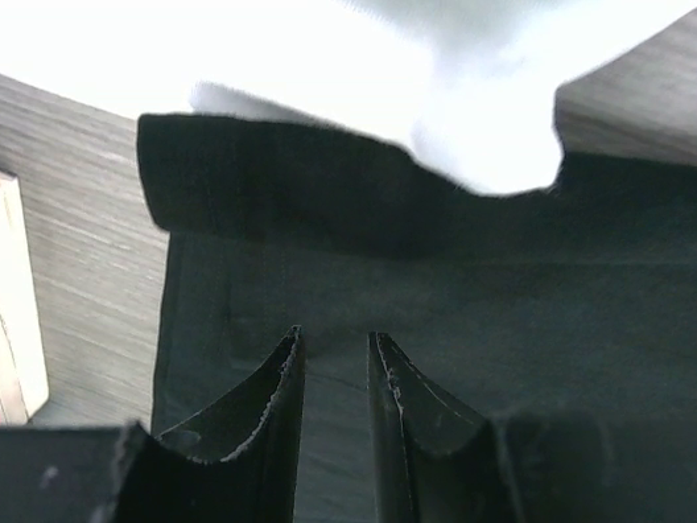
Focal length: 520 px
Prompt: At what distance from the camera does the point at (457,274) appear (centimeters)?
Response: 16.8 cm

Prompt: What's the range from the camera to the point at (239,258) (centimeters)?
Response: 18.8 cm

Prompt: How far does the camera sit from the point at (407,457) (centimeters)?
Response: 6.3 cm

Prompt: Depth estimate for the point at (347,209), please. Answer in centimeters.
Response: 13.6 cm

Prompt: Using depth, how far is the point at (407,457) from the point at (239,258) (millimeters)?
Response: 136 mm

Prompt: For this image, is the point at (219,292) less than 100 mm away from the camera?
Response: no

